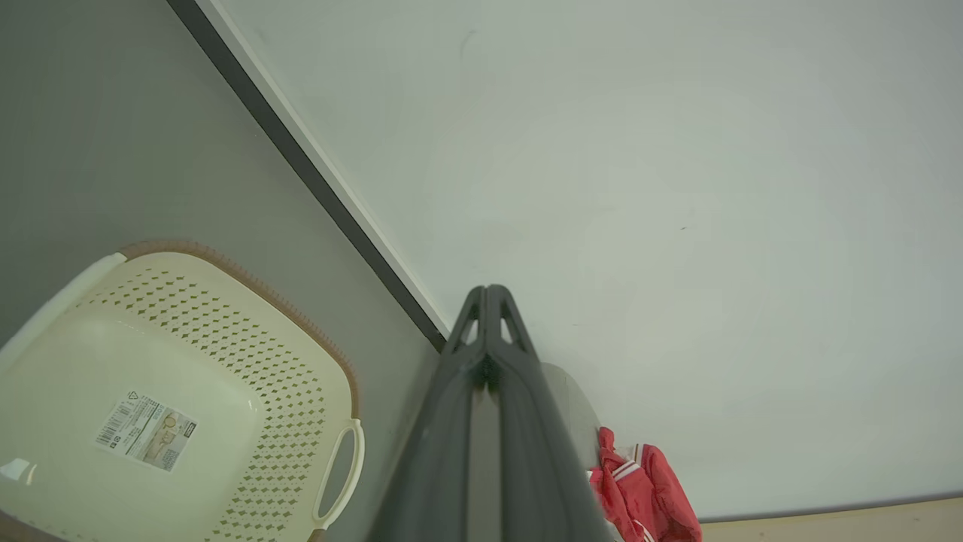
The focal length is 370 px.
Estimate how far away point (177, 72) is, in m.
0.439
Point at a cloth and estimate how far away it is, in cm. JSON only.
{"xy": [636, 486], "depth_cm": 59.2}
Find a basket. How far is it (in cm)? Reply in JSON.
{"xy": [178, 396], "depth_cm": 38.9}
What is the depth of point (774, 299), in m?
0.659
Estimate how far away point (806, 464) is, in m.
1.046
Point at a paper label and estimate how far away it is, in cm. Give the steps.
Pixel: (145, 431)
Edges: (110, 415), (183, 449)
Span in pixels = √((183 - 110)² + (449 - 415)²) = 81 px
Physical span ≈ 7.8 cm
Distance = focal length · physical span / span in pixels = 370 · 7.8 / 81 = 35.6 cm
